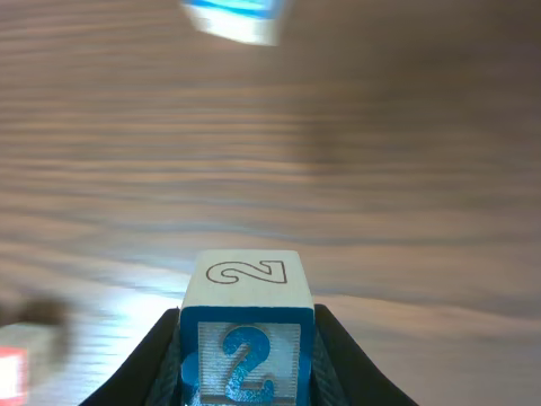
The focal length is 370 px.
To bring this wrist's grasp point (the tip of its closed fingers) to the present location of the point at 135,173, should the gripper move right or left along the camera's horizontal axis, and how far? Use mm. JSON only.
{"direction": "left", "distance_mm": 66}

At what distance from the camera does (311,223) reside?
190 mm

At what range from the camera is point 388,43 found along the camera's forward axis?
183 mm

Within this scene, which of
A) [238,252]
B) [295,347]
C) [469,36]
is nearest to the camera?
[295,347]

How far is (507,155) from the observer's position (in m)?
0.182

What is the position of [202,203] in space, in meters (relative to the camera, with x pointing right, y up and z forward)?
(-0.037, 0.000, 0.193)

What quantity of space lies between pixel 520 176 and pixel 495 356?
0.088 metres

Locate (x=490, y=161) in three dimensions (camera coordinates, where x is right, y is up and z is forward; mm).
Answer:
(105, 20, 183)

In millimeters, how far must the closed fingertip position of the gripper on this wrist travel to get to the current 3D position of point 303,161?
112

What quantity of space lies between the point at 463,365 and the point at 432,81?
0.141 meters

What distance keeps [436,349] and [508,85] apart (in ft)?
0.433

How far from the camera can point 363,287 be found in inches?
7.47

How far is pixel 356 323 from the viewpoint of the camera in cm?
19.1

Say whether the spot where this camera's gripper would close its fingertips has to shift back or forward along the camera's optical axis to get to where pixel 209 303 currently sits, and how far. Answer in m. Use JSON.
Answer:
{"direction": "back", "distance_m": 0.017}

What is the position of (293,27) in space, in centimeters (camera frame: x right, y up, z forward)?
(1.1, 8.9, 18.5)

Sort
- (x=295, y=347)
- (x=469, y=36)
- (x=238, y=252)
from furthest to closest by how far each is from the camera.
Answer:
(x=469, y=36), (x=238, y=252), (x=295, y=347)

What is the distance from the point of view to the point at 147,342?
0.244ft

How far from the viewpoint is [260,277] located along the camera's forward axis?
9.1 centimetres

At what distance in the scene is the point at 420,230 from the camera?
0.612 ft

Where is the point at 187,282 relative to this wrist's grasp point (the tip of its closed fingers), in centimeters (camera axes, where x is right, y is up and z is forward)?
(-3.7, -0.9, 10.1)

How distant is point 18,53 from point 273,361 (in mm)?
220

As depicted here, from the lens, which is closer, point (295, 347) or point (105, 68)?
point (295, 347)

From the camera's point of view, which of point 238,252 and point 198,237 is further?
point 198,237

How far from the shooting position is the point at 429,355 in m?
0.189

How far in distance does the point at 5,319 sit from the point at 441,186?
254 mm

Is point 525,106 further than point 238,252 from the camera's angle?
Yes

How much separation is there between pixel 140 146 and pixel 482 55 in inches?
6.93
